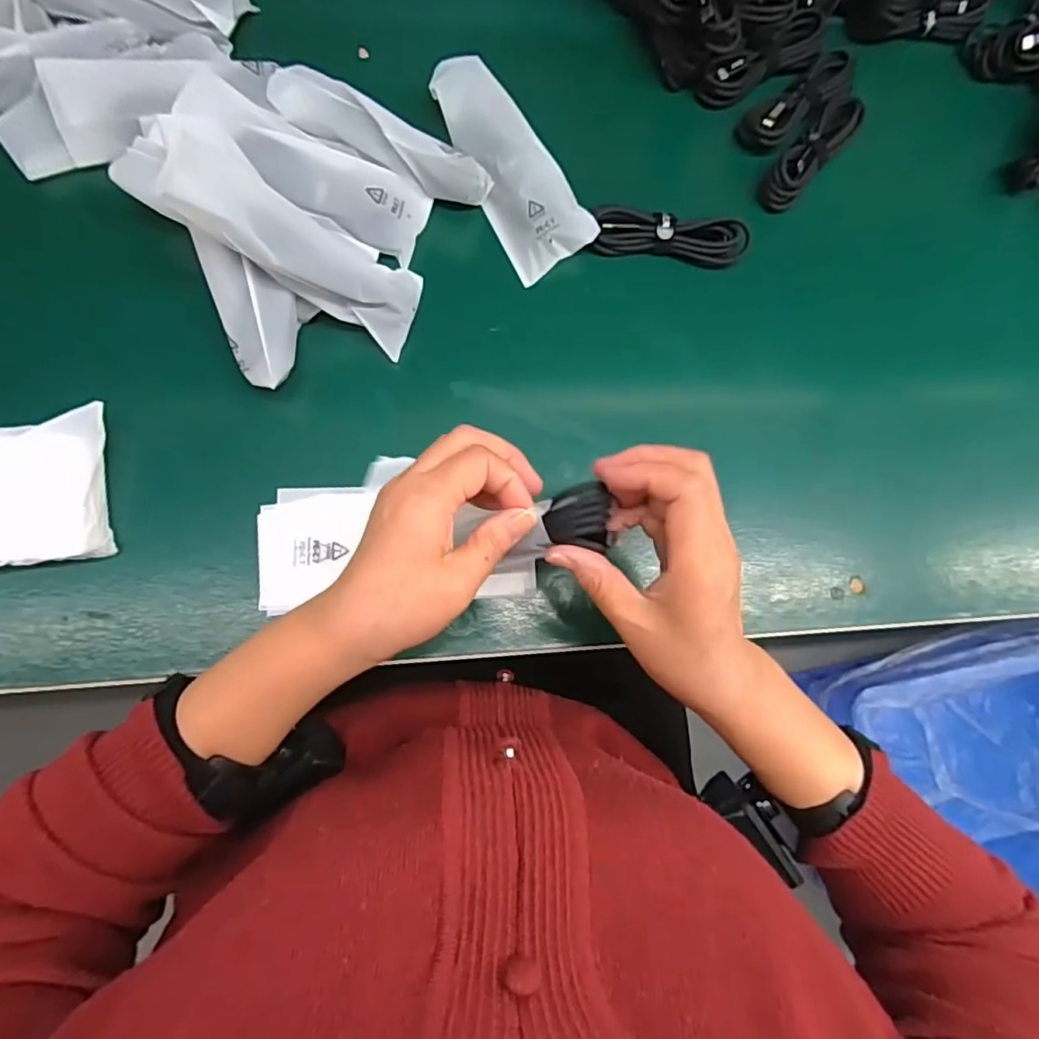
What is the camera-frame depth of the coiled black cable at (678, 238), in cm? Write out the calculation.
Opposite edges: (600, 231), (748, 247)
Actual size across the view ≈ 10.5 cm
Apparent size = √((748 - 600)² + (247 - 231)²) = 149 px
Focal length ≈ 590 px
Depth = focal length · actual size / apparent size = 590 · 10.5 / 149 = 41.6 cm
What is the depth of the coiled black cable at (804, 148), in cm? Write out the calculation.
Opposite edges: (858, 97), (762, 208)
Actual size across the view ≈ 10.8 cm
Apparent size = √((858 - 762)² + (208 - 97)²) = 147 px
Depth = focal length · actual size / apparent size = 590 · 10.8 / 147 = 43.3 cm
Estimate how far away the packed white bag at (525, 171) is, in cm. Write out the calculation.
Opposite edges: (454, 57), (563, 261)
Actual size across the view ≈ 15.8 cm
Apparent size = √((563 - 454)² + (261 - 57)²) = 231 px
Depth = focal length · actual size / apparent size = 590 · 15.8 / 231 = 40.4 cm
